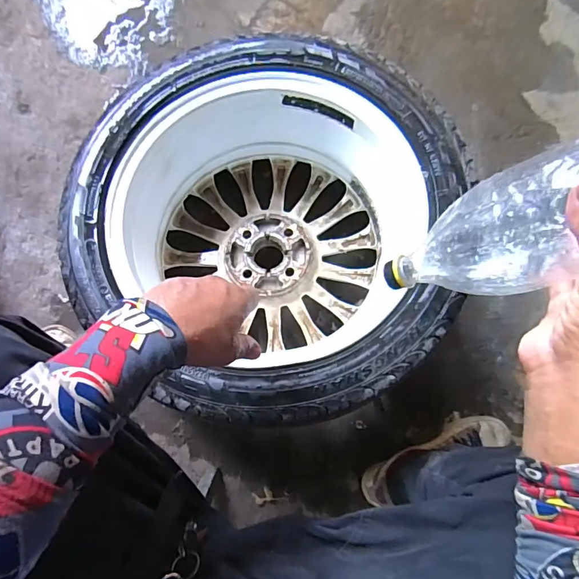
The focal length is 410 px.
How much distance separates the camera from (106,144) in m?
0.611

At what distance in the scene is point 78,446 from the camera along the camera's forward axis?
0.228 m

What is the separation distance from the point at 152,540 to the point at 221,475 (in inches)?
14.64

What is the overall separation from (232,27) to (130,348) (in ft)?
2.894

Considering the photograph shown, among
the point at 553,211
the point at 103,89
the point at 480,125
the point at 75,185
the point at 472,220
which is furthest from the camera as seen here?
the point at 480,125

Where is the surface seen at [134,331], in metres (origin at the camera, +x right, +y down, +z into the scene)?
(-0.103, 0.029, 0.261)

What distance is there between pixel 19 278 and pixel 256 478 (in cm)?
56.7

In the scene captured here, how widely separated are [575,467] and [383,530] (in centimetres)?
19.4

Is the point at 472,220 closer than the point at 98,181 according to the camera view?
Yes

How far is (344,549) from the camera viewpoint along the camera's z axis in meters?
0.382

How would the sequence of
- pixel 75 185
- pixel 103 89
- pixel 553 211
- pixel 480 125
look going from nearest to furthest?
pixel 553 211 → pixel 75 185 → pixel 103 89 → pixel 480 125

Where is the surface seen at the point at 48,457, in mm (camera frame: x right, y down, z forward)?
(-140, 98, 215)

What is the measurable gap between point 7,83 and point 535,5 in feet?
3.772

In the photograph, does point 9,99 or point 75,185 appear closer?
point 75,185

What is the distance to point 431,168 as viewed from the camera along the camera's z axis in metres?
0.592

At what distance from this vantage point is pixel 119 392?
246 mm

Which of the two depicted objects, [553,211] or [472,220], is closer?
[553,211]

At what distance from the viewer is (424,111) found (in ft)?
2.038

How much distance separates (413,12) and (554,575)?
3.534ft

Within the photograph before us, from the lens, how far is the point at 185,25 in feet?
2.999

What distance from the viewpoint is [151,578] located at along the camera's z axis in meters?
0.326

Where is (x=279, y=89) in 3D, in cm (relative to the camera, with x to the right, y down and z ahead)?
(-1.9, -28.7, 66.5)

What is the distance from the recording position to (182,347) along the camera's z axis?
10.78 inches
